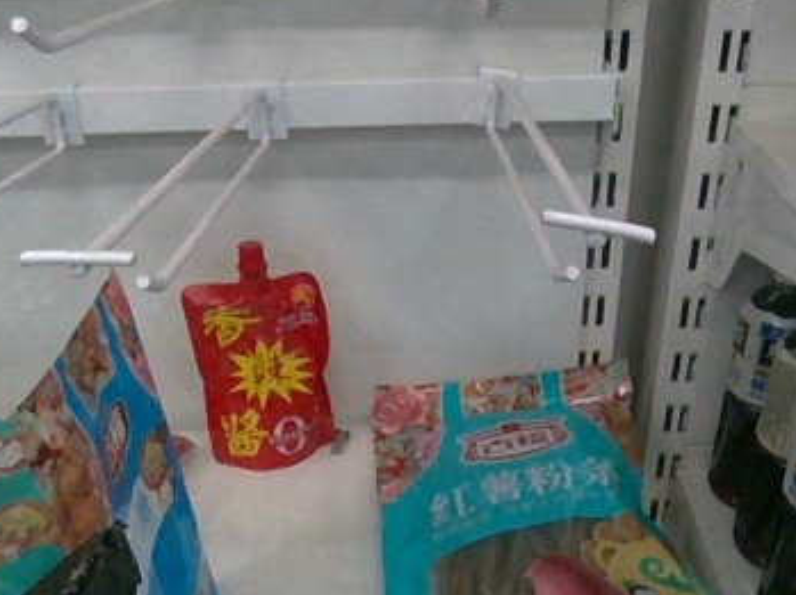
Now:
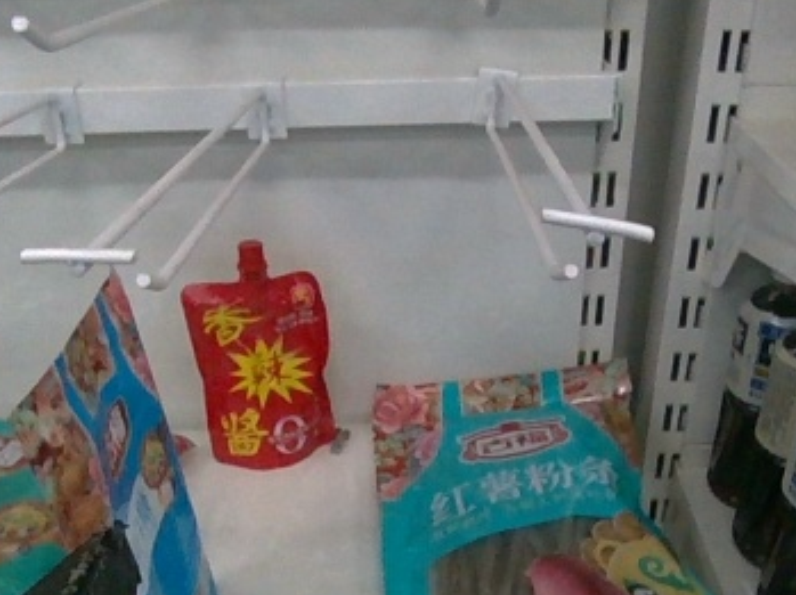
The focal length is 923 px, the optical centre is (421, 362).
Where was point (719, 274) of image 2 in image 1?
[720, 275]
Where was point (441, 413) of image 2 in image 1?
[441, 414]
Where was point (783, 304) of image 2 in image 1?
[784, 304]
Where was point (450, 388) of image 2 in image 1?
[450, 389]
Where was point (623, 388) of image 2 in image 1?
[624, 389]
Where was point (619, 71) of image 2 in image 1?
[619, 72]
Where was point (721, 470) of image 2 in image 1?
[722, 471]
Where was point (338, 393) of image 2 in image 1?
[339, 393]
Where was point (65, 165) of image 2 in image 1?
[64, 166]
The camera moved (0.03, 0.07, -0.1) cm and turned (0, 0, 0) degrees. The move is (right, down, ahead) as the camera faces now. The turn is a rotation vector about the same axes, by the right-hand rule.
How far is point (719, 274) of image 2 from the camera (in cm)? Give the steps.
In image 1: (720, 275)
Lens distortion: small
With the camera's turn undone = (720, 275) rotated by (0, 0, 0) degrees = (720, 275)
Shift in x = 720 − 719 = 1 px, too small to triangulate
Depth by eye ≈ 68.7 cm
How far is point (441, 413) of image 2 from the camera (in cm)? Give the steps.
In image 1: (441, 414)
Lens distortion: small
With the camera's turn undone = (441, 414) rotated by (0, 0, 0) degrees = (441, 414)
Shift in y = 414 − 413 = 1 px, too small to triangulate
Depth by eye ≈ 71.8 cm
